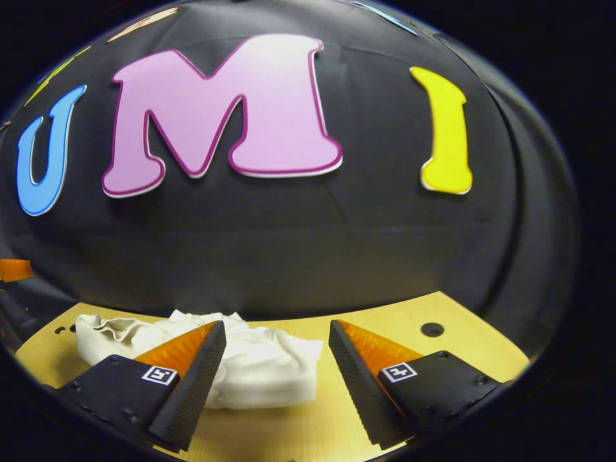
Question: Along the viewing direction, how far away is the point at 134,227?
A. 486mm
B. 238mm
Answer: B

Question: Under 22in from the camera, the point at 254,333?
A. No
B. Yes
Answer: B

